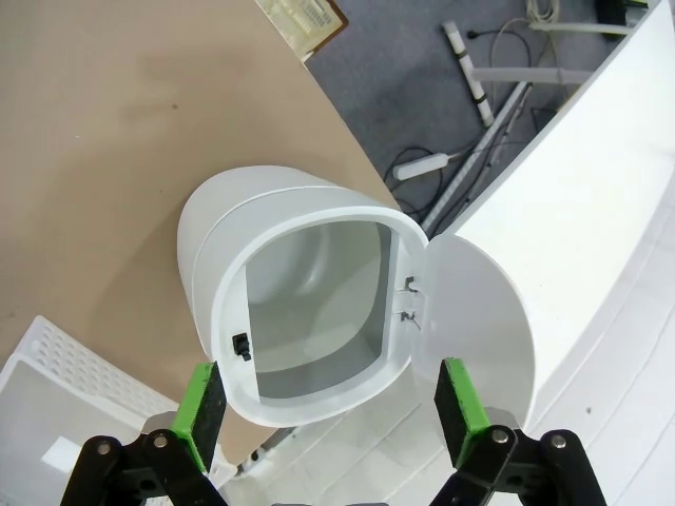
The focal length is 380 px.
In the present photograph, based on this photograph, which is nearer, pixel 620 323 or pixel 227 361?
pixel 227 361

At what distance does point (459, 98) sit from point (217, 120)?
1462 millimetres

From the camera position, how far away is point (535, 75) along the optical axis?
1159mm

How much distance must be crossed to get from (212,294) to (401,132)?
1346 millimetres

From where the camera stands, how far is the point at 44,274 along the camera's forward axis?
229 millimetres

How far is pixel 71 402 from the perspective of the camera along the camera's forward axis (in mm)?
272

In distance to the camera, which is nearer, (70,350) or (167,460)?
(167,460)

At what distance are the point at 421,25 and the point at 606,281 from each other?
1105 millimetres

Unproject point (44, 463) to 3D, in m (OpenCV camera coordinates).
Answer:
(-0.301, 0.206, 0.271)

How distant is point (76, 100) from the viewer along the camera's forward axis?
199mm

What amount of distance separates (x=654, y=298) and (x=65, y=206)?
1.612 meters

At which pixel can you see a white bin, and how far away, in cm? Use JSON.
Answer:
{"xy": [295, 295], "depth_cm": 33.5}

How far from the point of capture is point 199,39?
0.225m

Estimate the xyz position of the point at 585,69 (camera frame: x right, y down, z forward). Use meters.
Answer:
(1.585, -1.239, 1.847)

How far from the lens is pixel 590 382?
104.1cm

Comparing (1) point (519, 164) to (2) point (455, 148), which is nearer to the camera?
(1) point (519, 164)

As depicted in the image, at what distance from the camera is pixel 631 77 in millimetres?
540

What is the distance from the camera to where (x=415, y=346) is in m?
0.234
